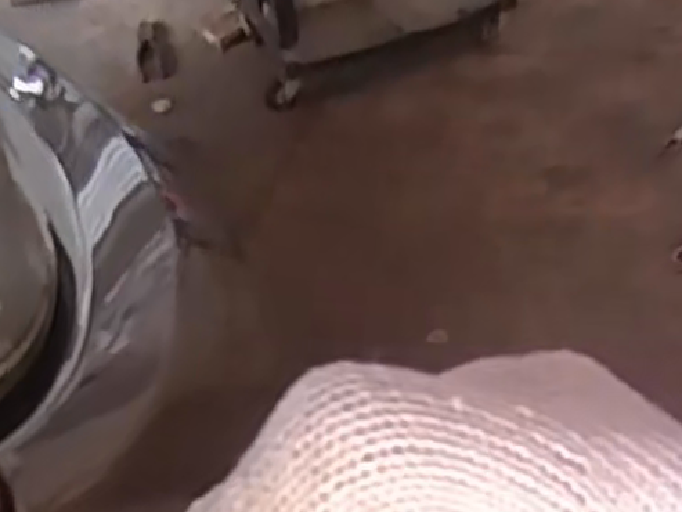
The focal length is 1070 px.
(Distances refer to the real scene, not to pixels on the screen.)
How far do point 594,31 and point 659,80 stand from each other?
159 millimetres

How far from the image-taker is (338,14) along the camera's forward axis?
1.475 metres

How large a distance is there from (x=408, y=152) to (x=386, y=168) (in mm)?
47

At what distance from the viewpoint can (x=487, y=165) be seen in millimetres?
1234

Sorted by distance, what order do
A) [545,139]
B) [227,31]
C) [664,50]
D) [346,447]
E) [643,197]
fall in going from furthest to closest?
[227,31] > [664,50] > [545,139] > [643,197] > [346,447]

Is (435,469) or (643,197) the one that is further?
(643,197)

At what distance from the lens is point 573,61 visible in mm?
1438

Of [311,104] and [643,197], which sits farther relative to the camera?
[311,104]

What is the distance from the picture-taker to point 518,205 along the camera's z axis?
1.180 metres

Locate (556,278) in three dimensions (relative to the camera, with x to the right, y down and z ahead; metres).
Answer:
(0.214, 0.023, 1.056)

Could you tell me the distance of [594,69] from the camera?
4.632 ft

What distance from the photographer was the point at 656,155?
4.057ft

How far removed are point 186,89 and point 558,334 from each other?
2.192ft

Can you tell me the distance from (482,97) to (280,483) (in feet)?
4.141

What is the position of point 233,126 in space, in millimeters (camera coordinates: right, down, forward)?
(-134, -161, 1347)

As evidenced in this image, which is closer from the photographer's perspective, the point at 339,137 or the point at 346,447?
the point at 346,447

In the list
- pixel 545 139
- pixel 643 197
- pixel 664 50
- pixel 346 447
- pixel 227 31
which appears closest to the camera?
pixel 346 447

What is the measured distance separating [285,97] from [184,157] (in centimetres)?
17.4

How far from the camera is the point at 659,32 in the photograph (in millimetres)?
1462

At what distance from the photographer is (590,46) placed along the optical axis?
145.6cm

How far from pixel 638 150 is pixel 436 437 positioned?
3.899 feet

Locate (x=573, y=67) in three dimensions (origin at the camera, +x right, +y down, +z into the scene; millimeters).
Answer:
(311, -253, 1427)

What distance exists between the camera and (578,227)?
1129 millimetres
